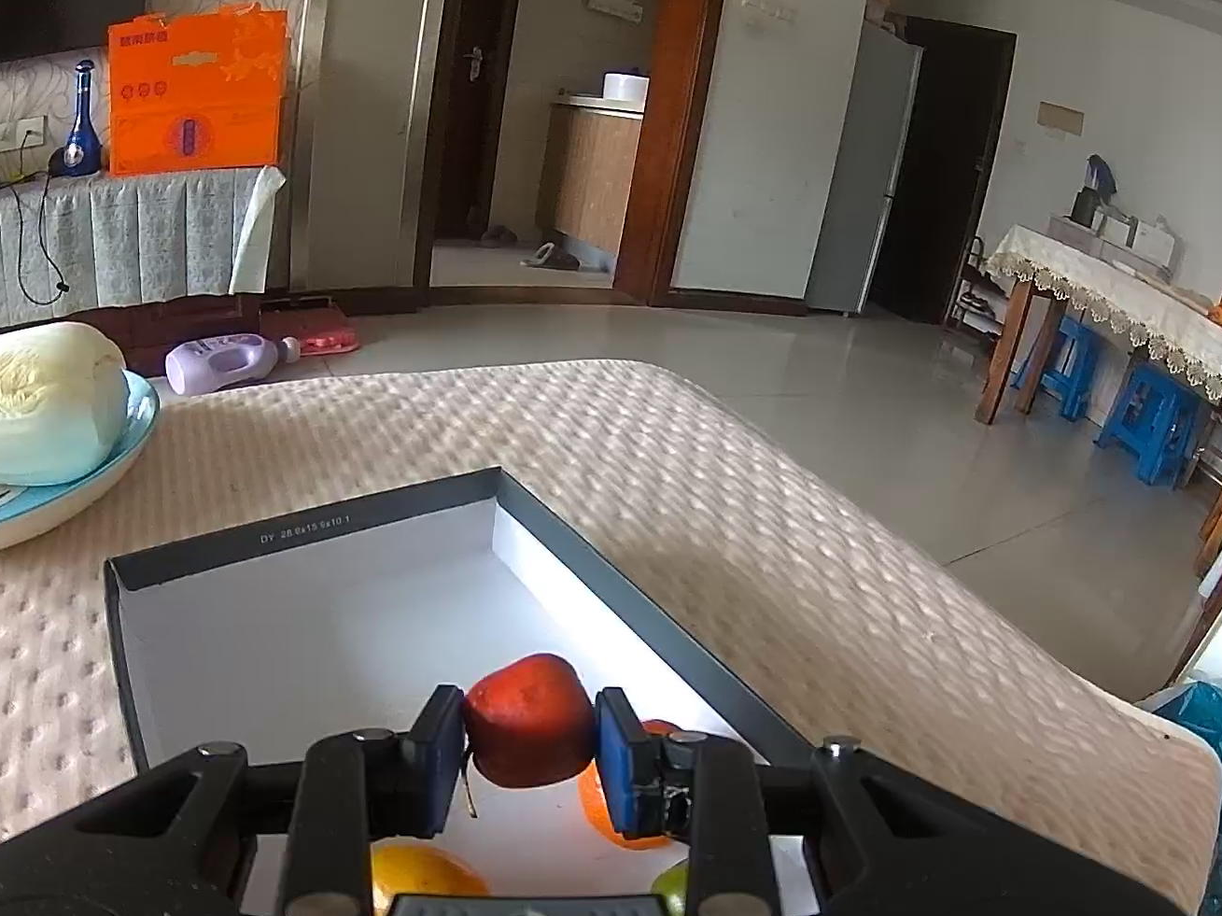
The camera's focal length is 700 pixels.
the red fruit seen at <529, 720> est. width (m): 0.026
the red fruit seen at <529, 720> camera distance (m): 0.137
